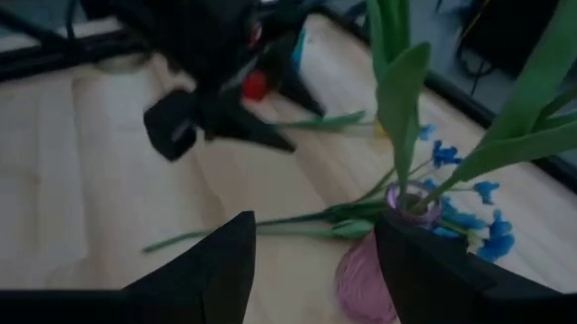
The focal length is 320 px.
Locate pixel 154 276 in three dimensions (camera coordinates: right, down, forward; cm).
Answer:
(-2.6, 2.3, 6.3)

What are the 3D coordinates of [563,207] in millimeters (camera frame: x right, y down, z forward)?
(320, 53, 370)

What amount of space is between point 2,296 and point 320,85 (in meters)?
0.527

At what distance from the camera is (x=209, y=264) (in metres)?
0.068

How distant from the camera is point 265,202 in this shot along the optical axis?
0.371 metres

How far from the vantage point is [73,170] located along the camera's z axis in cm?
40.3

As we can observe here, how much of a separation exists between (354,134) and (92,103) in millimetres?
402

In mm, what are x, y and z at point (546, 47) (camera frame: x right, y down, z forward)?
(107, -48, 134)

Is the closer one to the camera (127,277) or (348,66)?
(127,277)

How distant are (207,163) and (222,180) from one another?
3.6 centimetres

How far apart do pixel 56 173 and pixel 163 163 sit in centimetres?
13.1

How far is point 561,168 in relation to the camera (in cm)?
39.2

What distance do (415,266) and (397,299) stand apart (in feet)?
0.055

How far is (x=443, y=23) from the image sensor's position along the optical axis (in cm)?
255.8

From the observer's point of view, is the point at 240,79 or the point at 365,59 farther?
the point at 365,59

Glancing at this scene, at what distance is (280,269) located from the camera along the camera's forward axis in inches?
12.44

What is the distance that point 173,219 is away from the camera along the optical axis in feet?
1.162

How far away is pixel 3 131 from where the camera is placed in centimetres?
45.3

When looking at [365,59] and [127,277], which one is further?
[365,59]

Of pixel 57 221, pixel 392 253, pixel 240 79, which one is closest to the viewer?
pixel 392 253

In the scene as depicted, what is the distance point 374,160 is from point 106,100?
0.416 m

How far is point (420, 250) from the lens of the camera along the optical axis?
0.076 m

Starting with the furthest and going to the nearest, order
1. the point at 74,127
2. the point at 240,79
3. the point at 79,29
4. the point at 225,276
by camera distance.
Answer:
the point at 79,29
the point at 74,127
the point at 240,79
the point at 225,276
